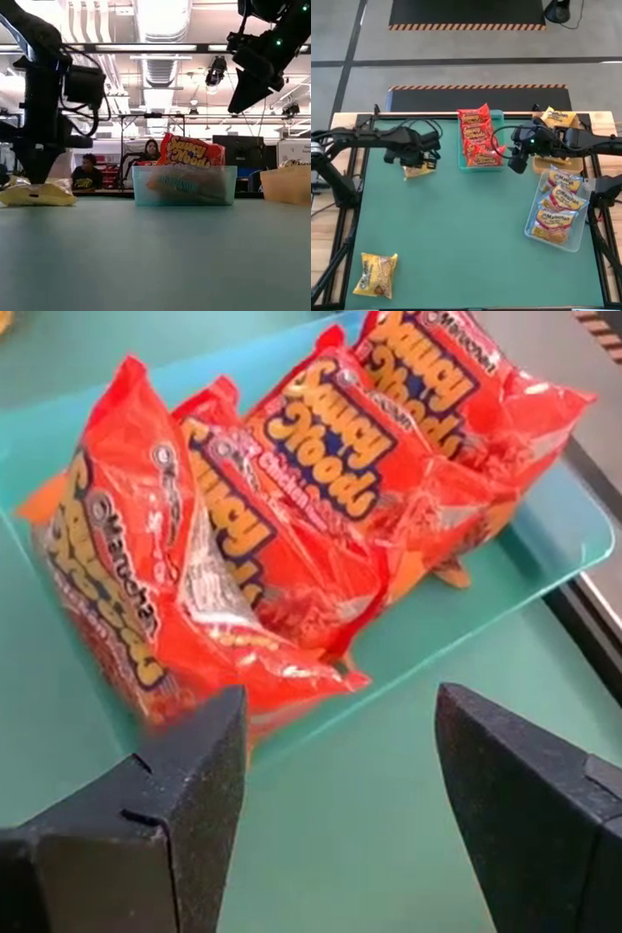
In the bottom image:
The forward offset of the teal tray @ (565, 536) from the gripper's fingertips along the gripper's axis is 8.1 inches.
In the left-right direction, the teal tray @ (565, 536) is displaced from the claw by 5.2 inches right.
